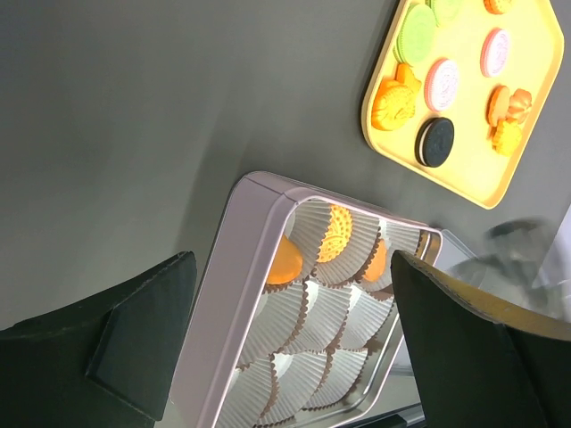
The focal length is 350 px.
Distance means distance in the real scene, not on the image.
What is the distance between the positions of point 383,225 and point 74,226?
9.05 inches

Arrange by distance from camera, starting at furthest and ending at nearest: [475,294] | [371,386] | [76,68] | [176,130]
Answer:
1. [371,386]
2. [176,130]
3. [76,68]
4. [475,294]

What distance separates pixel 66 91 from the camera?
15.5cm

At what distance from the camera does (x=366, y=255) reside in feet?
0.929

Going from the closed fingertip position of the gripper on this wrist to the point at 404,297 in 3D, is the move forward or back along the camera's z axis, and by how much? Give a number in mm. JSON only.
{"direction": "back", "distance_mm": 20}

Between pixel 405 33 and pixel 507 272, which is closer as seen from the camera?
pixel 405 33

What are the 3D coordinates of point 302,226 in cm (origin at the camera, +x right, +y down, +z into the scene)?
(0.9, 0.8, 23.5)

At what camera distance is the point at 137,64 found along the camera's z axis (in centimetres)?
16.9

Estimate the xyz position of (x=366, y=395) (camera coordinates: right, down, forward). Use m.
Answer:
(0.072, 0.171, 0.326)

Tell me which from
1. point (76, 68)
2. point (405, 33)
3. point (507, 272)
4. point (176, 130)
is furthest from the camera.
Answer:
point (507, 272)

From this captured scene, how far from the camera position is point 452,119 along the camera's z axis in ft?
1.138

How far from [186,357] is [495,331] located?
0.198 meters

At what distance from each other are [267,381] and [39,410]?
0.208m

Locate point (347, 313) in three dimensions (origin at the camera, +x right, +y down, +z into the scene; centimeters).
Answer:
(4.6, 8.0, 28.2)

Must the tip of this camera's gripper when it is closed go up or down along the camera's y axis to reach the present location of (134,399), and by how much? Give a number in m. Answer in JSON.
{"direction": "down", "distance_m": 0.031}

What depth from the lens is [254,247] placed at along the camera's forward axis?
194mm

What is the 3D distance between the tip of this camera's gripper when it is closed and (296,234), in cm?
8.9

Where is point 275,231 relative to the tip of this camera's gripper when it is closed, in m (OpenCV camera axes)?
(-0.009, -0.010, 0.039)

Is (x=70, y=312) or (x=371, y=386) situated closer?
(x=70, y=312)

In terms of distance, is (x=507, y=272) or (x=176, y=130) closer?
(x=176, y=130)

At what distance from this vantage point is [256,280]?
19.0cm

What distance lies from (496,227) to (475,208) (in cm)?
9.5

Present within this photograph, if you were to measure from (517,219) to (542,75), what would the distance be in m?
0.226

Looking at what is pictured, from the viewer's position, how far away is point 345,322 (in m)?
0.284

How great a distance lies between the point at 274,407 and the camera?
0.879 ft

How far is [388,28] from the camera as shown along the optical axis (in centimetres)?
25.9
